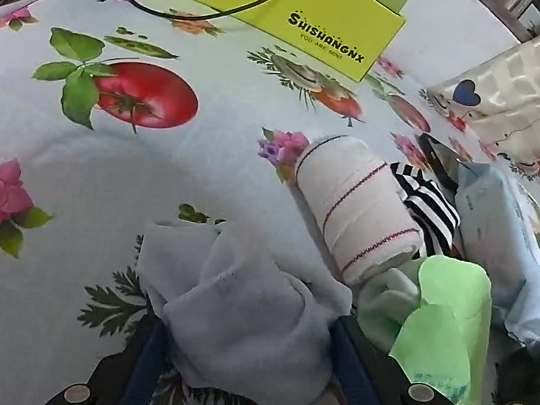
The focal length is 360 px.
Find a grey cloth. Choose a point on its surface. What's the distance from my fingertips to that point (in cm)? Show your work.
Where the fingertips would meet: pixel (244, 325), depth ≈ 13.1 cm
Grey cloth: pixel (248, 326), depth ≈ 10.7 cm
Ahead = object depth - fingertip depth = 10.7 - 13.1 = -2.4 cm
Right of the fingertips ≈ 0.1 cm
Down from the fingertips ≈ -0.6 cm
Straight-line distance = √(ahead² + right² + down²) = √((-2.4)² + 0.1² + (-0.6)²) = 2.5 cm
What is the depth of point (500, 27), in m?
0.389
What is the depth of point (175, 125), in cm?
19.2
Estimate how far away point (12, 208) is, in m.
0.125
